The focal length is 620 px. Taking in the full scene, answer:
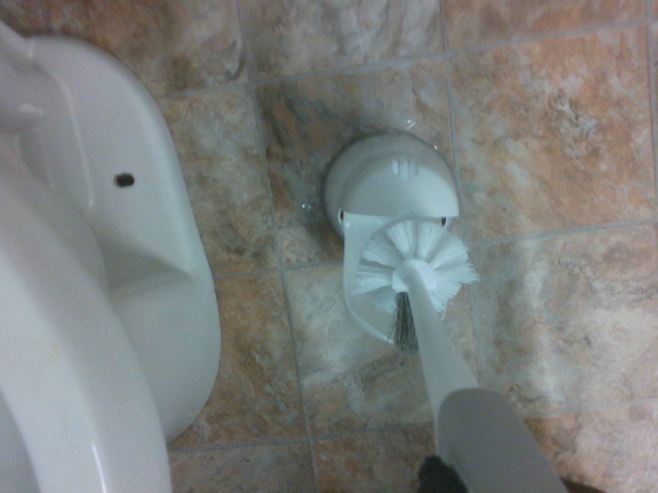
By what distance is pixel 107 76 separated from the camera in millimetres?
608

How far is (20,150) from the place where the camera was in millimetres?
618

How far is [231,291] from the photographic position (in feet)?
2.17

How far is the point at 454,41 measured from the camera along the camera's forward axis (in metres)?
0.60

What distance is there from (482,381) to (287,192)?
28.8 centimetres

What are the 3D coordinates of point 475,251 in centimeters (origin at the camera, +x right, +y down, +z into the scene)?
(14.8, 1.2, 64.1)

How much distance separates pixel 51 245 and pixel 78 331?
4.9 cm

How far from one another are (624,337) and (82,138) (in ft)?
1.92

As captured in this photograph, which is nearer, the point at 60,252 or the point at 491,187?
the point at 60,252

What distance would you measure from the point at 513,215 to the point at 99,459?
0.46m

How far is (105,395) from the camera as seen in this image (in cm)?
31.6

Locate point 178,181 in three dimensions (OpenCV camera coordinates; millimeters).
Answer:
(-155, -59, 634)

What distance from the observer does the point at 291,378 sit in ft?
2.21

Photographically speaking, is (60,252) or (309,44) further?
(309,44)

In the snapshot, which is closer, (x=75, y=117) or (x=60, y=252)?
(x=60, y=252)

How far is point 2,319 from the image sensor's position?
0.984ft

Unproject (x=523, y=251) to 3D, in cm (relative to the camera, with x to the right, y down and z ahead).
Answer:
(19.6, 1.2, 63.8)

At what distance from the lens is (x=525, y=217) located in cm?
63.1

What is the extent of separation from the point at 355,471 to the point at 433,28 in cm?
47.4

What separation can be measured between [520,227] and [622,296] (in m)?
0.13

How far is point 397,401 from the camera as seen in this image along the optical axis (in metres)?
0.68
